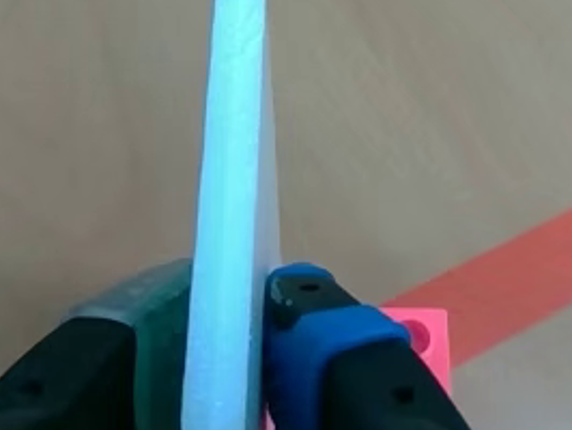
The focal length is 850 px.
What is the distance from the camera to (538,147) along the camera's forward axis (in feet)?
0.71

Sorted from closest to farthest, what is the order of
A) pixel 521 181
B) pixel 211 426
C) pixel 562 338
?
pixel 211 426 < pixel 562 338 < pixel 521 181

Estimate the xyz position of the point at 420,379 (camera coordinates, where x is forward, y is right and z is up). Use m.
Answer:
(0.091, 0.015, -0.018)

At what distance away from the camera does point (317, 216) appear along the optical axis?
0.20m

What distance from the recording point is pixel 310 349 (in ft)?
0.33

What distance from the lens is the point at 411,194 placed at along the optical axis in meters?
0.20

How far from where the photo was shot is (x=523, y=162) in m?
0.21

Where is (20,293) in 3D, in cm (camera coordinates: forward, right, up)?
(18.6, -5.8, -1.7)

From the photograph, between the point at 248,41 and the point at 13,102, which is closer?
the point at 248,41

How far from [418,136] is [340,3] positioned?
4.7cm

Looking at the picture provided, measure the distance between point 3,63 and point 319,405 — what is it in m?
0.15

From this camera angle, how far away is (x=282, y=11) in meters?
0.23

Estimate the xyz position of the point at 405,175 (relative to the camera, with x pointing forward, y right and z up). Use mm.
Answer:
(208, 30, 10)

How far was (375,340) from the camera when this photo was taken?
9.9 cm

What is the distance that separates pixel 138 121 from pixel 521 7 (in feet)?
0.37

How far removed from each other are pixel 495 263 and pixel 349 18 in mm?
80

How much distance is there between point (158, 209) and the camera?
198 millimetres

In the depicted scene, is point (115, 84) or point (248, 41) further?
point (115, 84)

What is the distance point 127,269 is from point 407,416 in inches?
4.56

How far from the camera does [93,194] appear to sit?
0.653ft

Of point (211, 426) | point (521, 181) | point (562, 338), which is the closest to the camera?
point (211, 426)

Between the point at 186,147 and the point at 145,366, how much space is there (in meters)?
0.11

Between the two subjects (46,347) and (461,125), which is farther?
(461,125)
